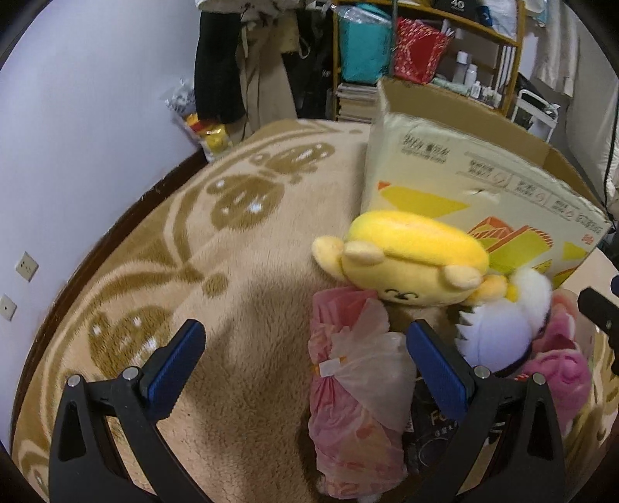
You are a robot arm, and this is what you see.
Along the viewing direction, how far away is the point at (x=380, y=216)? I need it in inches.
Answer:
Roughly 4.6 in from the viewpoint.
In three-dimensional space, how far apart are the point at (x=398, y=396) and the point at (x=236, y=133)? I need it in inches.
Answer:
I'd say 39.4 in.
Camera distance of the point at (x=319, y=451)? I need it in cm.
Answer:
I'd say 9.7 cm.
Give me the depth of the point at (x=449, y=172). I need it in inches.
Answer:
About 4.5 in from the camera.
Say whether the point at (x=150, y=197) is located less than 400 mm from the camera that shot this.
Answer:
no
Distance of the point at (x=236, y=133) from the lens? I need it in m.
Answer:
About 0.860 m from the camera.
